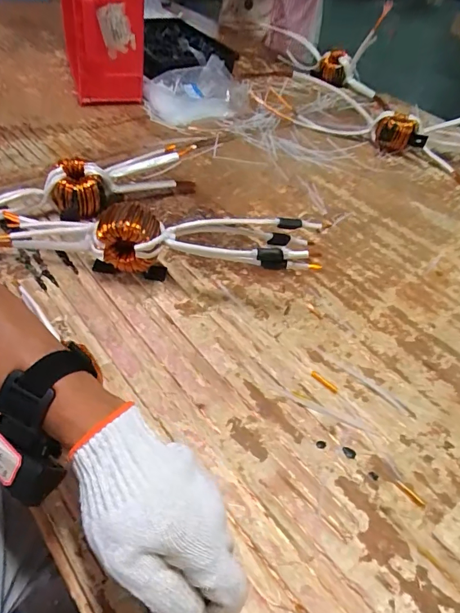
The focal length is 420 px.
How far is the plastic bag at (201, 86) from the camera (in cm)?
98.0
